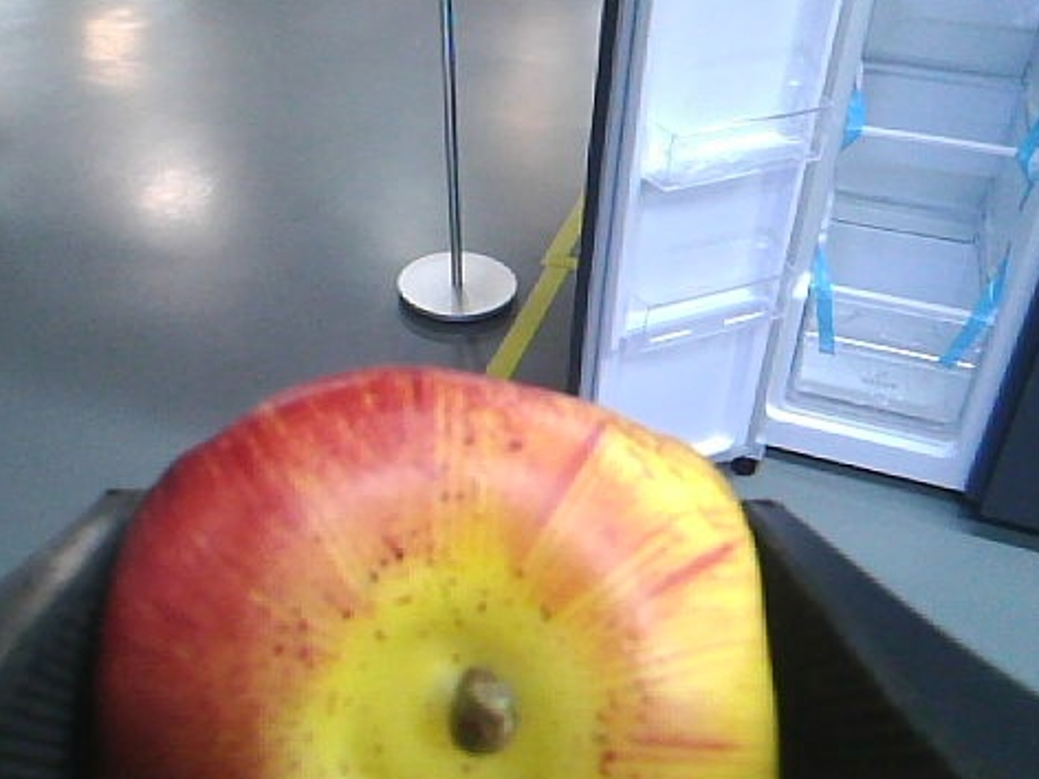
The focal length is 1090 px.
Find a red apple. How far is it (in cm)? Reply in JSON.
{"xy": [441, 634], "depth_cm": 9.5}
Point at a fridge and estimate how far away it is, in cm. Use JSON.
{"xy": [958, 183], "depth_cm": 208.2}
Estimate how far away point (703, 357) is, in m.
1.765
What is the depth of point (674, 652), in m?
0.094
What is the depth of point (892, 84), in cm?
203.9
